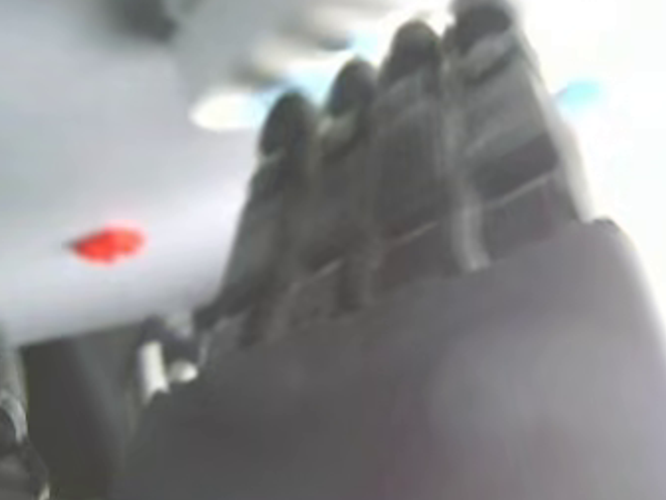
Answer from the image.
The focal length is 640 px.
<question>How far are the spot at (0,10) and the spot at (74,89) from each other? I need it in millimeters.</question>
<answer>Measured point to point, the spot at (0,10) and the spot at (74,89) are 64 mm apart.</answer>
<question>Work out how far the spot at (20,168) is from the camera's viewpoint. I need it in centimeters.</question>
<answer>The depth of the spot at (20,168) is 30.8 cm.</answer>
